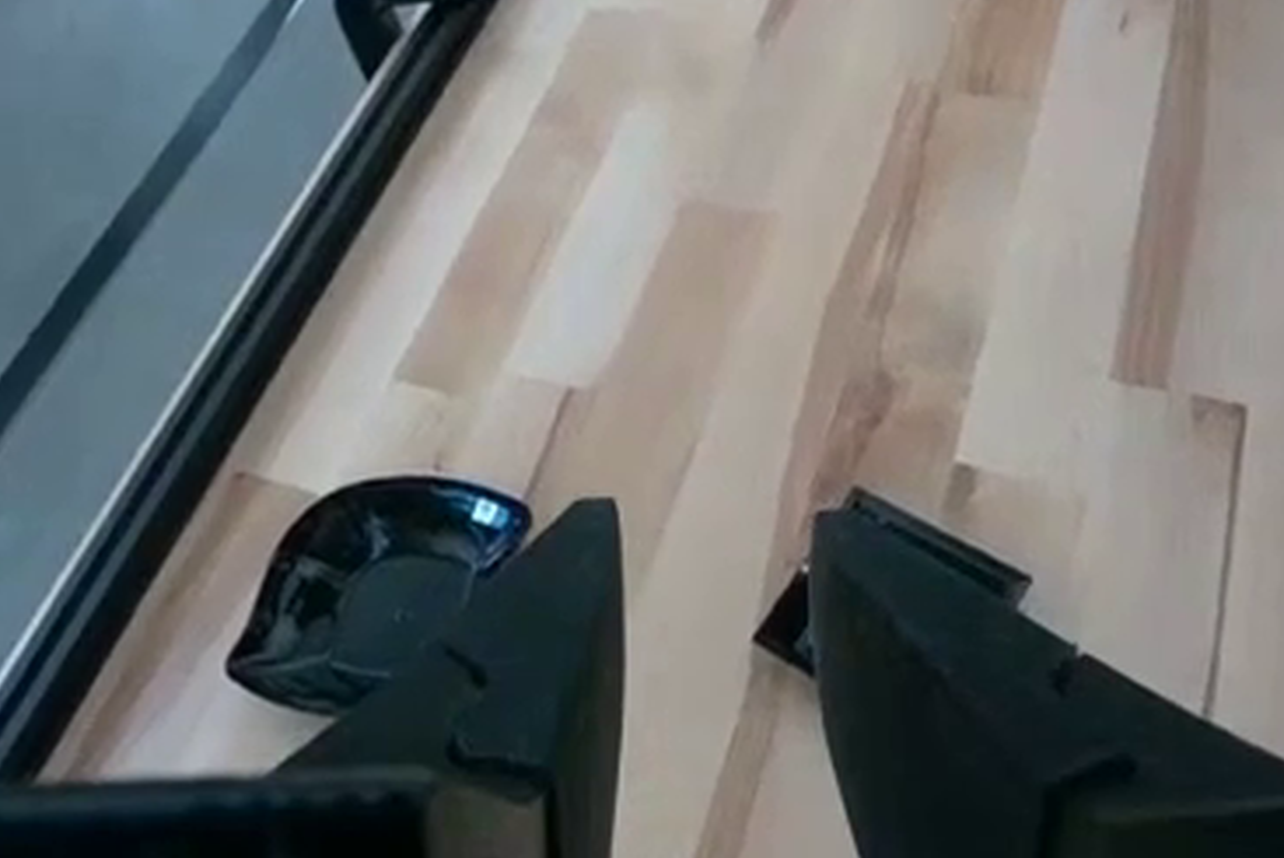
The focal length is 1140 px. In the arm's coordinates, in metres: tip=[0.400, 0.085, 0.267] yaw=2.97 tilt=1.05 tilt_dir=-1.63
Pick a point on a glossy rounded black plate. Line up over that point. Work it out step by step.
Glossy rounded black plate: pixel (383, 558)
Going straight down, the gripper lands: below the image
Gap right in the image ≈ -0.140 m
Gap up in the image ≈ 0.142 m
Image right, in the arm's axes = (cos(yaw), sin(yaw)) = (cos(2.97), sin(2.97)) = (-0.985, 0.171)
Image up, in the arm's axes = (-sin(yaw), cos(yaw)) = (-0.171, -0.985)
Move = gap right × image right + gap up × image up = -0.140 × (-0.985, 0.171) + 0.142 × (-0.171, -0.985) = (0.114, -0.164) m
Goal = tip + move = (0.400, 0.085) + (0.114, -0.164) = (0.514, -0.079) m
Distance to move = √(0.114² + (-0.164)²) = 0.200 m
Lined up to begin with (within 0.02 m)? 0.200 ≥ 0.02, so no
